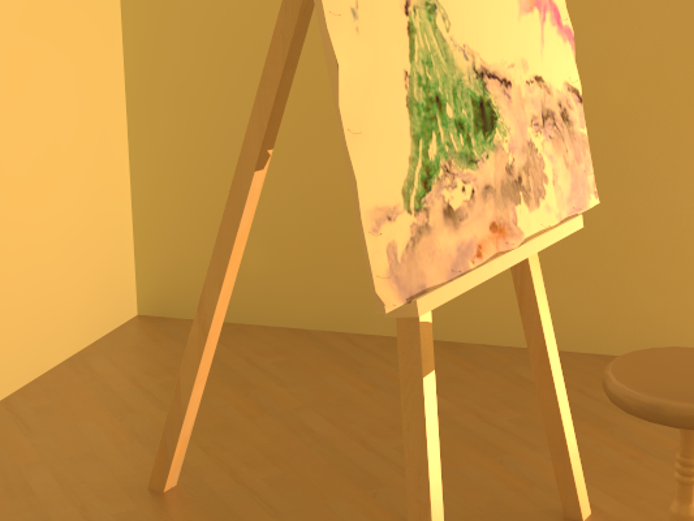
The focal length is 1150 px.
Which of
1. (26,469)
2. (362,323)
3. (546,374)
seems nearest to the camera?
(546,374)

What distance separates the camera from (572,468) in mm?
2701

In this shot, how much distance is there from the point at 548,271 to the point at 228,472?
4.60 feet

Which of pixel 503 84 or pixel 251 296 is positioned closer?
pixel 503 84

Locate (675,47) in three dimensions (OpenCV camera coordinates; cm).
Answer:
(104, -67, 360)

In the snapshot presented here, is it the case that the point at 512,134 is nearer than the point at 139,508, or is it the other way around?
the point at 512,134

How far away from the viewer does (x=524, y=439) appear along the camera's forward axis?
3222 mm

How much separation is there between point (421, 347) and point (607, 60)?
73.8 inches

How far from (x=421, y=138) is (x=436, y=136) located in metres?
0.06

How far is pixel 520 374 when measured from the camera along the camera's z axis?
12.2 ft

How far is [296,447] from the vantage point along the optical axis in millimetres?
3196

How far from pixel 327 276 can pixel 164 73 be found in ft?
3.00

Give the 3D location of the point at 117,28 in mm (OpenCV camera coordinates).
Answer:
(-797, -811, 4103)

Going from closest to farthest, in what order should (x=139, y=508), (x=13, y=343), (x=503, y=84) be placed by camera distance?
(x=503, y=84) < (x=139, y=508) < (x=13, y=343)

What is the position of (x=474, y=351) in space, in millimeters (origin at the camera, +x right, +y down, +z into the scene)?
(440, 312, 3957)

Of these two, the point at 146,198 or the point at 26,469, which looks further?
the point at 146,198

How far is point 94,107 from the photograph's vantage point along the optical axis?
13.1 feet

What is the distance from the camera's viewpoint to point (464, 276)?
6.97 feet

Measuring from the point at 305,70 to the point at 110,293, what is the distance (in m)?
1.06

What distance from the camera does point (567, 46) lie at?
2.67m

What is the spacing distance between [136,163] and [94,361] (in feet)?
2.53

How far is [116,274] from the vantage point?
422 cm

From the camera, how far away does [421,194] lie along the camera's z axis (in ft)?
6.72
